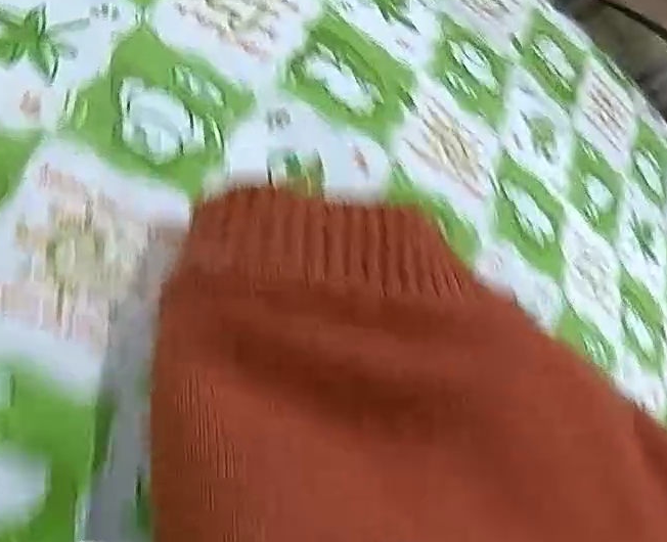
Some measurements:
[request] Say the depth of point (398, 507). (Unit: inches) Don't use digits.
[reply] Five inches
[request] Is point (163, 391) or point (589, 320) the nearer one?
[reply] Point (163, 391)
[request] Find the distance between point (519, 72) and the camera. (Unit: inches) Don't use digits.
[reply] Ten inches
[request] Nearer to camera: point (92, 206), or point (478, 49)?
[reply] Point (92, 206)
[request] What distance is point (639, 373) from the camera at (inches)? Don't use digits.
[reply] Ten inches
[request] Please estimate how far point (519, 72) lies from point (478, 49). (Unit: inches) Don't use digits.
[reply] One inch
